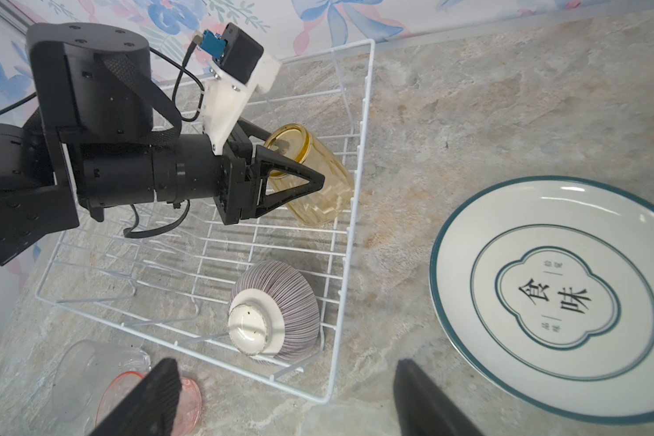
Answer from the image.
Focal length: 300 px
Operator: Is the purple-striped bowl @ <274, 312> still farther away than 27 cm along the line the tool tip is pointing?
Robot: No
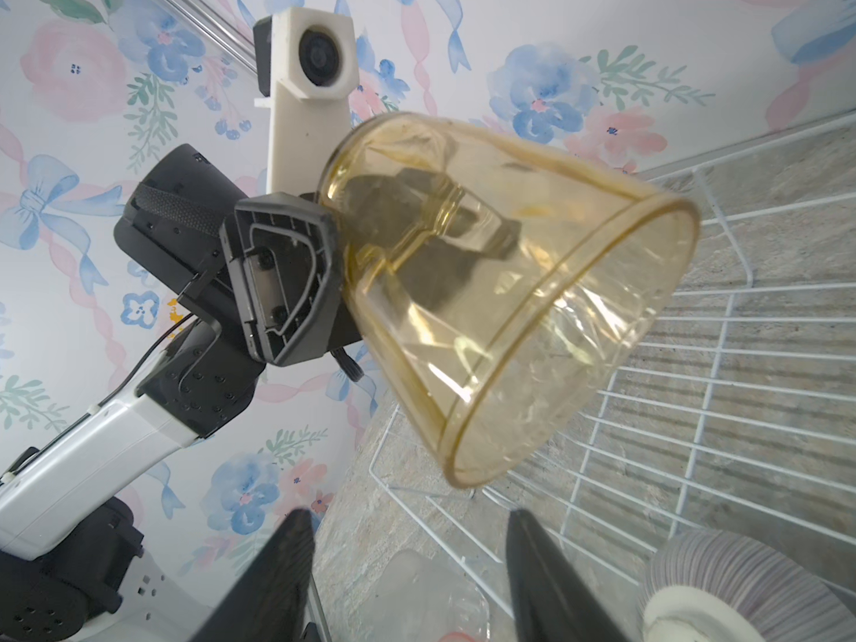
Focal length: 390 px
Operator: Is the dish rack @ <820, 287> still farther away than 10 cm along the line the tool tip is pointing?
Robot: Yes
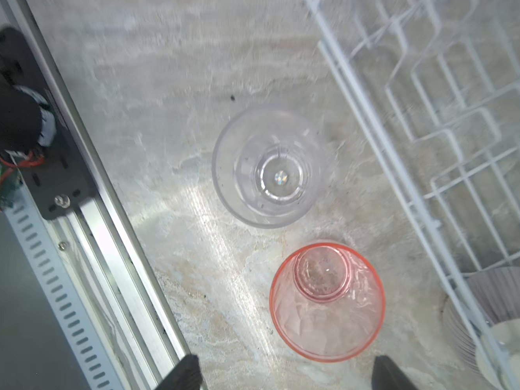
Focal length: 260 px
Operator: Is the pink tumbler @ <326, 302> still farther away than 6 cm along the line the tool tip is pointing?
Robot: Yes
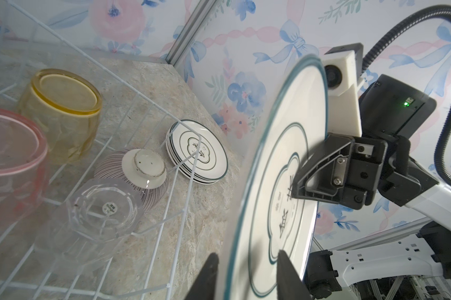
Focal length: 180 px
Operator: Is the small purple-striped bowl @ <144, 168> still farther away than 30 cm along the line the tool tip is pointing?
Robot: No
